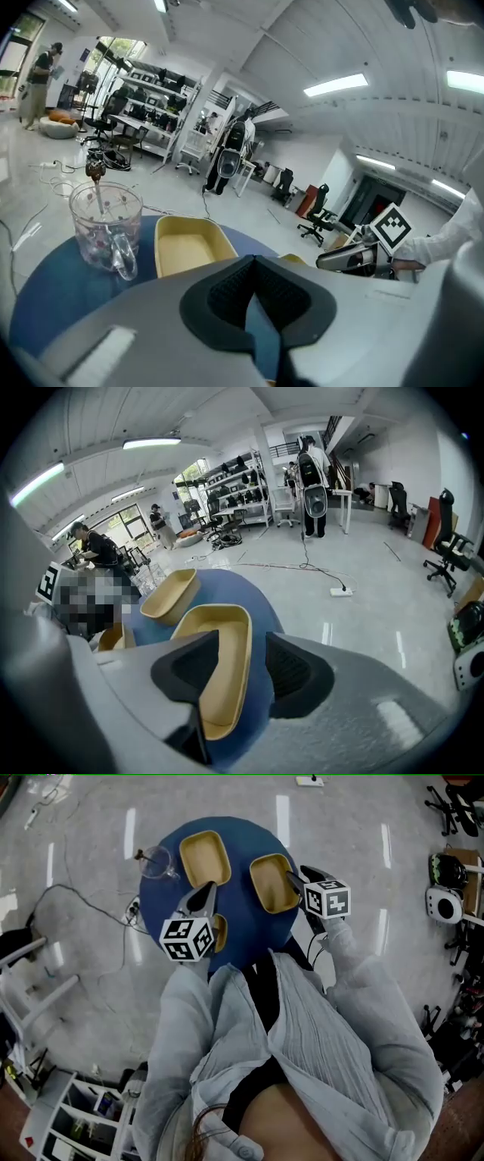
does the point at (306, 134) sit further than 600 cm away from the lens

No

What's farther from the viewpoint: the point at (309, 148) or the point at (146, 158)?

point at (309, 148)

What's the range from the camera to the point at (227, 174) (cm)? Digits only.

192

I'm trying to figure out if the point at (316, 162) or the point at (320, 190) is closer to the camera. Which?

point at (320, 190)

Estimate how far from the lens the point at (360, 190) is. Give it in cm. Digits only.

414

